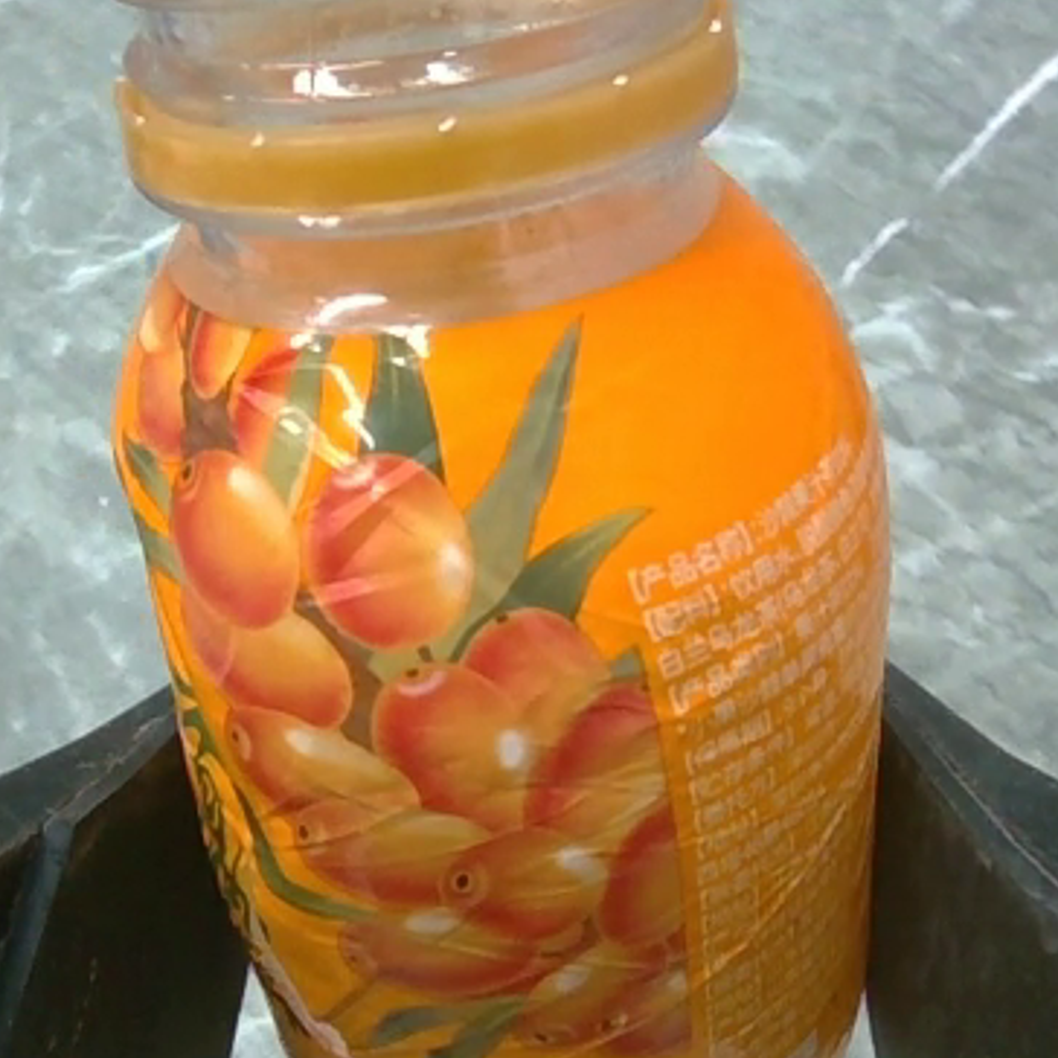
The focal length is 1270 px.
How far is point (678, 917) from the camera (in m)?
0.090
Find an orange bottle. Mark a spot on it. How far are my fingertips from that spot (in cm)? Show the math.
Where the fingertips would meet: pixel (561, 673), depth ≈ 14.9 cm
Orange bottle: pixel (507, 463), depth ≈ 7.5 cm
Forward = object depth − fingertip depth = 7.5 − 14.9 = -7.4 cm
Right of the fingertips ≈ 0.0 cm
Down from the fingertips ≈ -2.2 cm
Total distance = √(forward² + right² + down²) = √((-7.4)² + 0.0² + (-2.2)²) = 7.7 cm
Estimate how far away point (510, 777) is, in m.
0.080
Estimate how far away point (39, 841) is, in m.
0.087
